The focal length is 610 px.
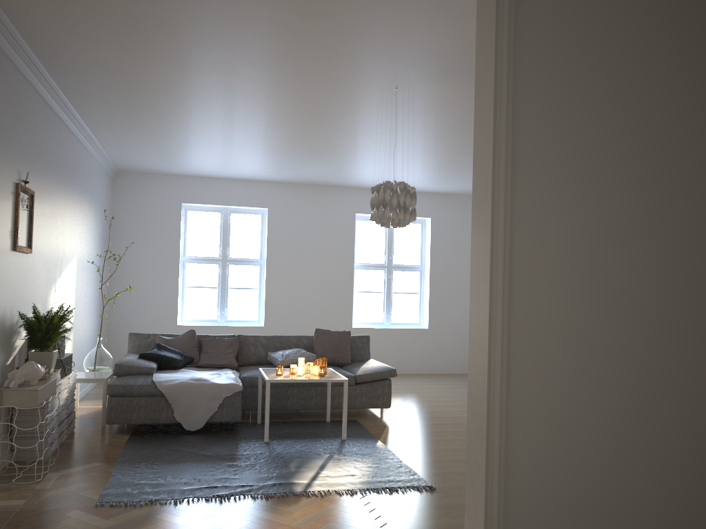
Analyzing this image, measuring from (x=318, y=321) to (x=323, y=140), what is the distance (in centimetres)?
340

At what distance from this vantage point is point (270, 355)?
6299mm

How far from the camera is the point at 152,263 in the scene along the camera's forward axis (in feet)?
27.8

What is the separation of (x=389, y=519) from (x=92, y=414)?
3.60 meters

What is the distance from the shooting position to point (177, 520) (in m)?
3.22

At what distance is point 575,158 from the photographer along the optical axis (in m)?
1.98

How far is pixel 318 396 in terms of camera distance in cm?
583

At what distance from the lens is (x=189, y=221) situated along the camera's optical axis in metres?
8.84

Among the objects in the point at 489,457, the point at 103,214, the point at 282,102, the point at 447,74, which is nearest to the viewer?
the point at 489,457

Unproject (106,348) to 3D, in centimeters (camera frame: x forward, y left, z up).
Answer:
(830, 335, -101)

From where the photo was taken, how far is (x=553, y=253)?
1958 millimetres

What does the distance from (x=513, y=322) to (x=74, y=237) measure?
17.5 ft

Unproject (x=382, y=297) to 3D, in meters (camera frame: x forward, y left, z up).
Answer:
(9.50, -0.47, -0.37)

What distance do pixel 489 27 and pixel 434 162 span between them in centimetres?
531

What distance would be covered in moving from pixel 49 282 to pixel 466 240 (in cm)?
620

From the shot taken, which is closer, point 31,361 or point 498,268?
point 498,268

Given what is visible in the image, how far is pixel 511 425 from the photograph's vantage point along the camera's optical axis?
6.27ft

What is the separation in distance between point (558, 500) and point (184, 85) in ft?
13.2

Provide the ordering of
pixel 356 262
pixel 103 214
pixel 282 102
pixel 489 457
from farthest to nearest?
pixel 356 262, pixel 103 214, pixel 282 102, pixel 489 457

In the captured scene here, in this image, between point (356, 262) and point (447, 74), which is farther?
point (356, 262)

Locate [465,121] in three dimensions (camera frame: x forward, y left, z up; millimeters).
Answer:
(5489, -1006, 1371)

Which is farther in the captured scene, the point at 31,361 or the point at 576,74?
the point at 31,361

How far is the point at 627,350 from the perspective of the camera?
2.02m
